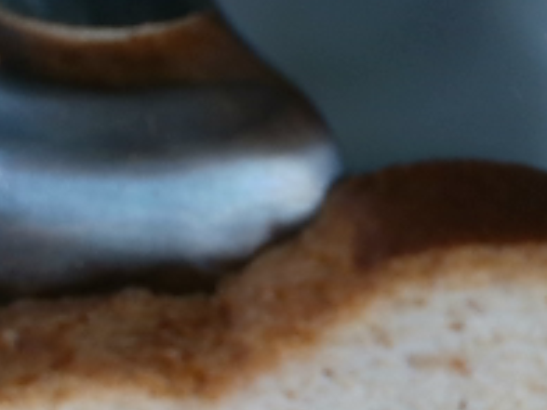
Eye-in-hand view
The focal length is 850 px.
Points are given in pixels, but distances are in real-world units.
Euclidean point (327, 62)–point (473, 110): 1.4 inches
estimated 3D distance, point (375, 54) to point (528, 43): 1.3 inches
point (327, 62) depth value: 6.5 inches
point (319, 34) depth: 6.3 inches
